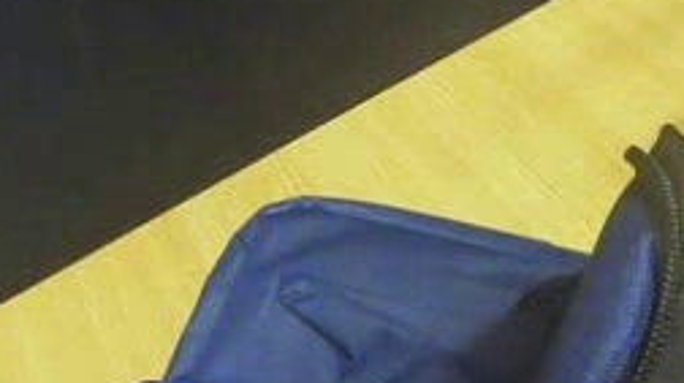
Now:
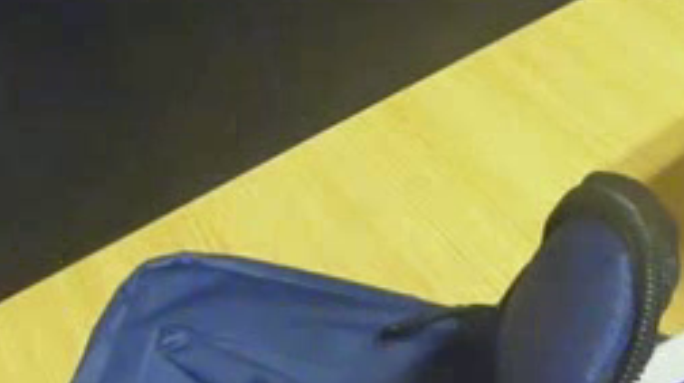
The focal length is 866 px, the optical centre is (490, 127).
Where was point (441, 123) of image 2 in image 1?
[534, 69]
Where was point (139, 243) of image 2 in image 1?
[227, 194]
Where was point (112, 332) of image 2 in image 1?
[228, 281]
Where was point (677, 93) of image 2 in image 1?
out of view
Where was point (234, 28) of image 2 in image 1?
out of view
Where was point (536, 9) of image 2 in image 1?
out of view
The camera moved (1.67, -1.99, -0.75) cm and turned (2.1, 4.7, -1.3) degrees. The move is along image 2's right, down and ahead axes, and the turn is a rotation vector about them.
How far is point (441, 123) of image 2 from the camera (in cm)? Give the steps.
In image 1: (534, 69)
Lens distortion: too large to triangulate
Depth ≈ 59.6 cm
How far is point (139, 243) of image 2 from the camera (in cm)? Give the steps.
In image 1: (227, 194)
Lens distortion: too large to triangulate
Depth ≈ 52.4 cm
